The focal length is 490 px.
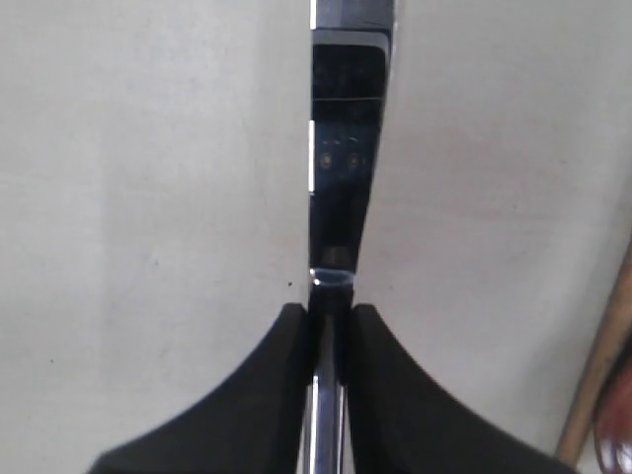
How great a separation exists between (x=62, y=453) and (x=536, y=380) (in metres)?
0.148

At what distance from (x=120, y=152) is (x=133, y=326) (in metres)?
0.050

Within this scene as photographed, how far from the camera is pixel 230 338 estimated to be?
0.467 ft

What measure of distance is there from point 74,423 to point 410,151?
129mm

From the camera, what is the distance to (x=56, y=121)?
122mm

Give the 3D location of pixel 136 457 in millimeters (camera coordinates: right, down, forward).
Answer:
(-20, 27, 55)

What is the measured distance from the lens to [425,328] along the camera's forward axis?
0.142m

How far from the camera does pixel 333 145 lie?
97 mm

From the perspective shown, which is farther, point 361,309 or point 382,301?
point 382,301

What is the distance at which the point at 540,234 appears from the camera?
13.3 centimetres

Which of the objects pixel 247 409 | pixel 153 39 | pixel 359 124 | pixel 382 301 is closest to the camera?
pixel 247 409

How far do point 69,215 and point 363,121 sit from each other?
84 millimetres

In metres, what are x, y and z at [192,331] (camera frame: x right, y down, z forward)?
(-0.036, 0.033, 0.142)

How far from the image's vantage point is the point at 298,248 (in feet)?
0.439

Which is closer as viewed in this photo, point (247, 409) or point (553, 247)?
point (247, 409)

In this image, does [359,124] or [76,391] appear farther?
[76,391]

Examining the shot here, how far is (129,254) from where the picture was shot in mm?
134

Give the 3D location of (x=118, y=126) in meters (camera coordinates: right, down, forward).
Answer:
(-0.049, -0.023, 0.123)

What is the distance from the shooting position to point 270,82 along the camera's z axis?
0.120 meters

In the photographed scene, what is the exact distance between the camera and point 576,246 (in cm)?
13.5

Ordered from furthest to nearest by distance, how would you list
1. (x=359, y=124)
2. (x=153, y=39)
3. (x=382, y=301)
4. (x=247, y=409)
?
(x=382, y=301)
(x=153, y=39)
(x=359, y=124)
(x=247, y=409)

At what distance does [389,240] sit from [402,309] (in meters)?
0.022
